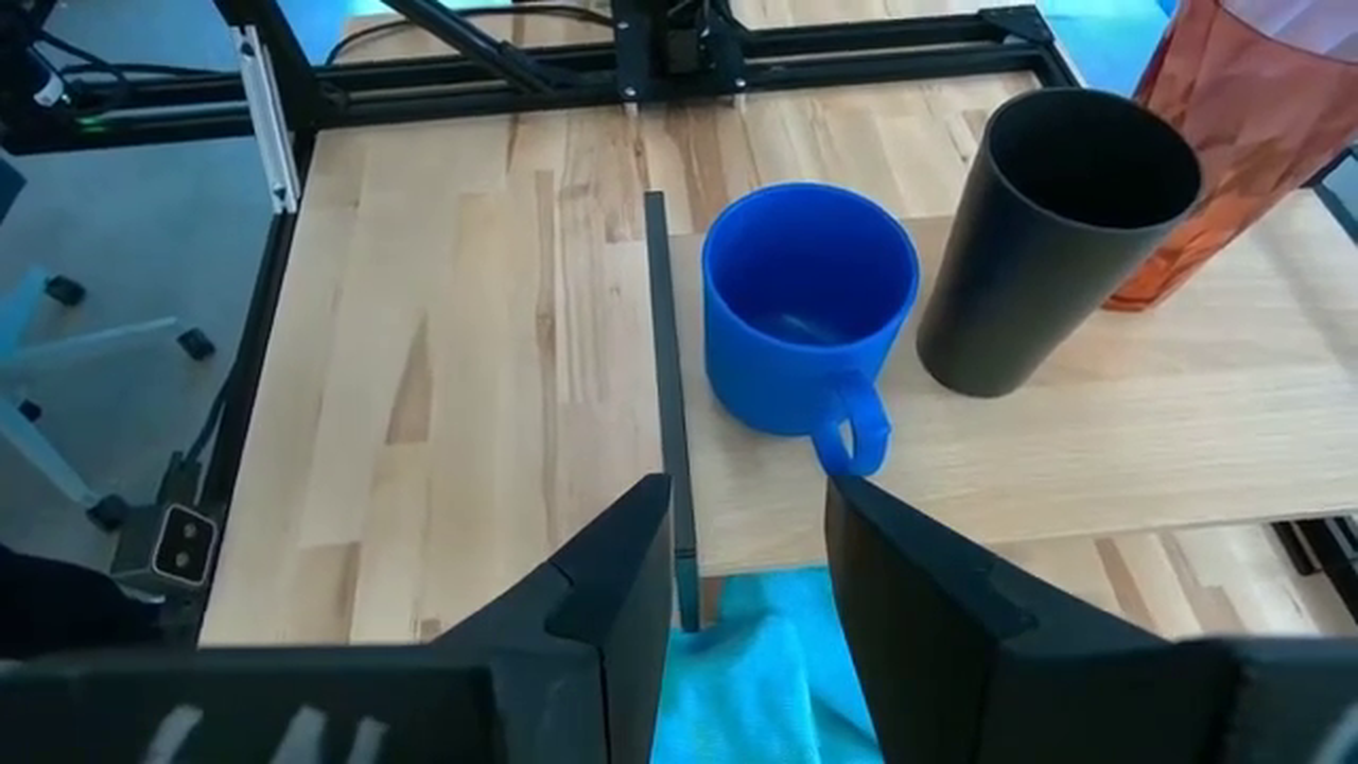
- Does the black cup fall inside the left half of the frame?
(1) no
(2) yes
- (1) no
- Which way, right or left in the image, would the black cup be shoved if the blue mug were pushed straight into it?
(1) left
(2) right
- (2) right
